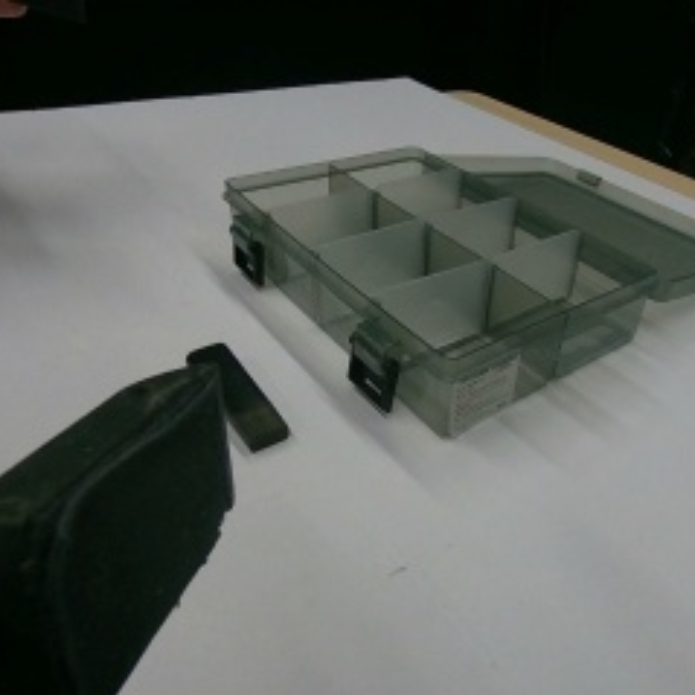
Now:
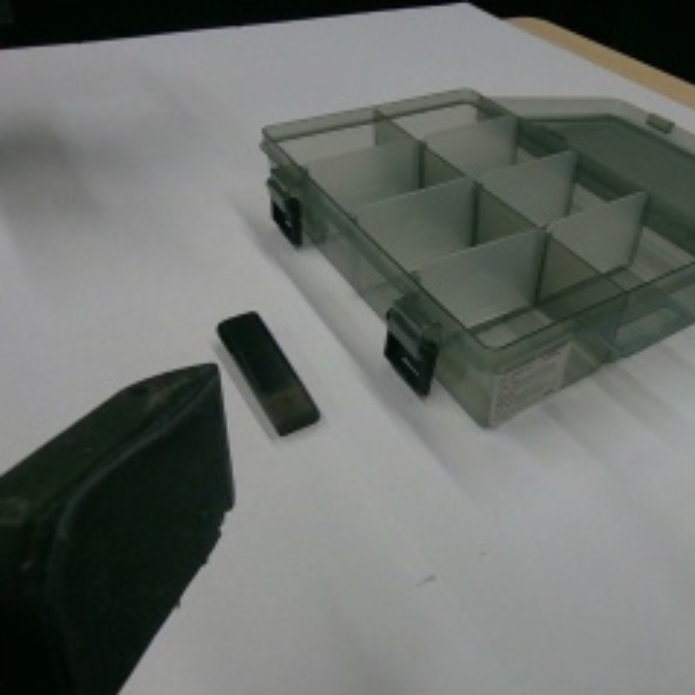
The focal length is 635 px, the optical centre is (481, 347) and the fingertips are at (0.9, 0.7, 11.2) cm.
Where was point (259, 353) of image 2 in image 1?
[229, 379]
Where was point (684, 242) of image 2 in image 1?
[615, 274]
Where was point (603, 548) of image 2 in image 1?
[560, 537]
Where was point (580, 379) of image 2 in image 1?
[529, 394]
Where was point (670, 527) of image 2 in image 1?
[619, 517]
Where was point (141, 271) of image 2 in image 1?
[103, 313]
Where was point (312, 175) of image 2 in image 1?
[275, 219]
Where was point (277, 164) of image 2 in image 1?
[240, 211]
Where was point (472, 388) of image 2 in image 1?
[431, 404]
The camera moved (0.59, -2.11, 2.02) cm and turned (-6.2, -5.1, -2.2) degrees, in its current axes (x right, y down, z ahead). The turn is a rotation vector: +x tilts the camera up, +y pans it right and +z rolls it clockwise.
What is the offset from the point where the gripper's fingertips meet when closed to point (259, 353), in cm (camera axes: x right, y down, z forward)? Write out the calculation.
In image 1: (229, 379)
Lens distortion: small
Without the rotation = (229, 379) rotated by (6.2, 5.1, 2.2) degrees = (292, 302)
Parallax in y = 302 - 353 = -51 px
Pixels from centre = 302 - 347 = -45 px
Depth = (focal length * move down - pixels from centre * move ahead) / parallax = (635 * (-2.11) - (-45) * 2.02) / (-51) = (-1339.85 - (-90.9)) / (-51) = -1248.95 / (-51) = 24.5 cm
Right of the camera = (x - centre x) * depth / focal length = (259 - 481) * 24.5 / 635 = -8.6 cm
Down from the camera = (y - centre y) * depth / focal length = (353 - 347) * 24.5 / 635 = 0.2 cm
Offset = (right, down, depth) - fingertips = (-8.6, 0.2, 24.5) - (0.9, 0.7, 11.2) = (-9.5, -0.5, 13.3) cm
Between the fingers? no
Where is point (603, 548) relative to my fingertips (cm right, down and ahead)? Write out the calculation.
In image 1: (560, 537)
Lens distortion: small
Without the rotation = (560, 537) rotated by (6.2, 5.1, 2.2) degrees = (609, 470)
Parallax in y = 470 - 548 = -78 px
Pixels from centre = 470 - 347 = 123 px
Depth = (focal length * move down - pixels from centre * move ahead) / parallax = (635 * (-2.11) - 123 * 2.02) / (-78) = (-1339.85 - 248.46) / (-78) = -1588.31 / (-78) = 20.4 cm
Right of the camera = (x - centre x) * depth / focal length = (603 - 481) * 20.4 / 635 = 3.9 cm
Down from the camera = (y - centre y) * depth / focal length = (548 - 347) * 20.4 / 635 = 6.5 cm
Offset = (right, down, depth) - fingertips = (3.9, 6.5, 20.4) - (0.9, 0.7, 11.2) = (3.0, 5.8, 9.2) cm
Between the fingers? no
